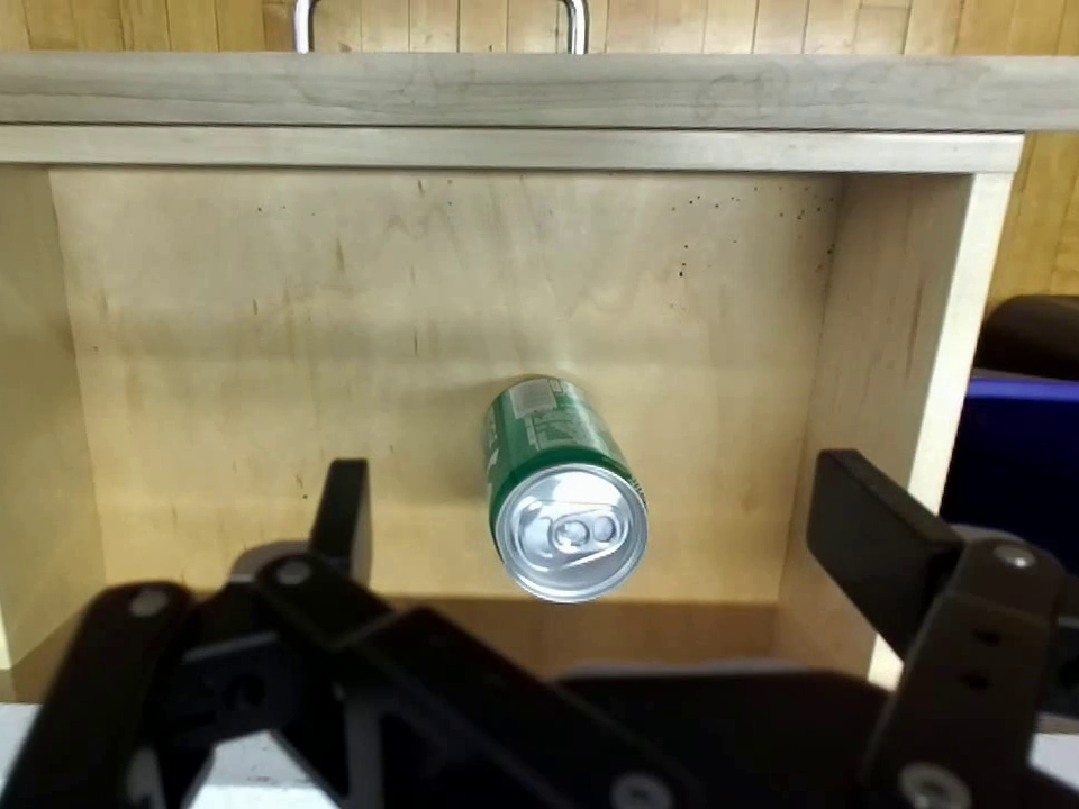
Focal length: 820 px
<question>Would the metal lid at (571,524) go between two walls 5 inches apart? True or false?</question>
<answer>True.</answer>
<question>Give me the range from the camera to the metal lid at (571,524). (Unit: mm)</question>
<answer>It's 287 millimetres away.</answer>
